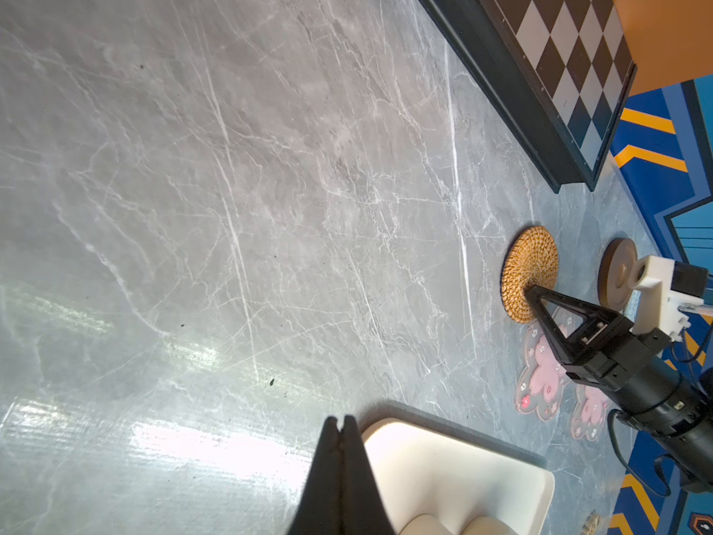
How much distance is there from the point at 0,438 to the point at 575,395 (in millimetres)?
626

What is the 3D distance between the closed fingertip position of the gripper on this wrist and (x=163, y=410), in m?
0.14

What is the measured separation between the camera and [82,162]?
144mm

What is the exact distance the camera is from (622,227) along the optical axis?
500mm

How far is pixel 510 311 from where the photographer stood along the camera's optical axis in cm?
35.8

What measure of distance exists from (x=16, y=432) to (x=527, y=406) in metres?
0.48

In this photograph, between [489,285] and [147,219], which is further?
[489,285]

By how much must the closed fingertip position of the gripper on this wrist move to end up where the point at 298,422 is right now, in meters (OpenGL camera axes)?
(-0.039, -0.062, -0.135)

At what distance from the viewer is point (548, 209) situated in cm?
37.9

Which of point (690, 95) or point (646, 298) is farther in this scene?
point (690, 95)

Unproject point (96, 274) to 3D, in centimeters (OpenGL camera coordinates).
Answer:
(-14.0, -0.4, -15.3)

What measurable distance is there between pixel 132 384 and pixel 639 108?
24.30 inches

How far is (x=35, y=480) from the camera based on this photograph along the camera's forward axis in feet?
0.49

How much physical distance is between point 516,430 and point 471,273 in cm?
22.8

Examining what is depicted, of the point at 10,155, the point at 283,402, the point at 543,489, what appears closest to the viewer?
the point at 10,155

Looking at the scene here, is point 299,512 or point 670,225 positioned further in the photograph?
point 670,225

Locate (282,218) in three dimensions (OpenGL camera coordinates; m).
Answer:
(-0.052, 0.032, -0.203)

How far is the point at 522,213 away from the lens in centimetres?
35.1

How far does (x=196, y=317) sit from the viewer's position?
0.599 feet

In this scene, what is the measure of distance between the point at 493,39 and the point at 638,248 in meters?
0.50

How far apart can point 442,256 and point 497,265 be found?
8.8 centimetres

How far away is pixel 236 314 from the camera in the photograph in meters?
0.20

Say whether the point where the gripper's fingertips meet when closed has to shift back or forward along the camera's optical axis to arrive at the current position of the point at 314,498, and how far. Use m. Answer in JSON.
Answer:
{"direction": "back", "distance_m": 0.031}

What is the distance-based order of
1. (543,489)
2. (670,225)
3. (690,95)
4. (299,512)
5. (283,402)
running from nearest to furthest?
(299,512) → (283,402) → (690,95) → (543,489) → (670,225)

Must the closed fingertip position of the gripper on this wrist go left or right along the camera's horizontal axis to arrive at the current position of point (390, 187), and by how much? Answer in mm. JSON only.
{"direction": "right", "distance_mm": 33}

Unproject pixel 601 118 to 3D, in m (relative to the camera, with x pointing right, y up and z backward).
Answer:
(0.268, 0.153, -0.343)

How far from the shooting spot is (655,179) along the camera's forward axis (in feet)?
1.66
